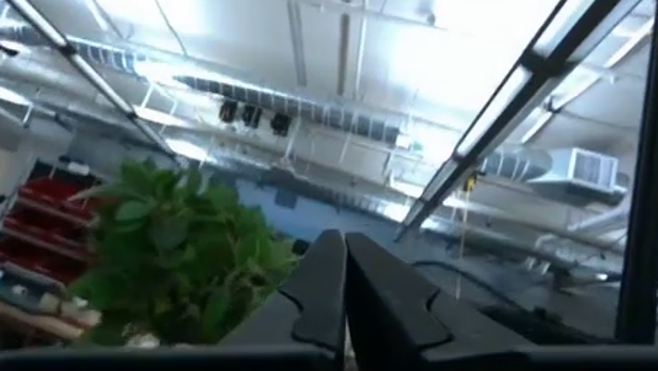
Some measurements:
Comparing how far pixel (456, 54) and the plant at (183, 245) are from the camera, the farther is pixel (456, 54).
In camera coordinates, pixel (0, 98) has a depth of 4.8 metres.
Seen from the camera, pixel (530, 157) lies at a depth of 3.4 metres.
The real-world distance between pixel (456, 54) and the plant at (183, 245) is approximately 3.0 metres.
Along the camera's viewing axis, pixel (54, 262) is 4.6 metres out.
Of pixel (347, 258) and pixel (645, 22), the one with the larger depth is pixel (645, 22).
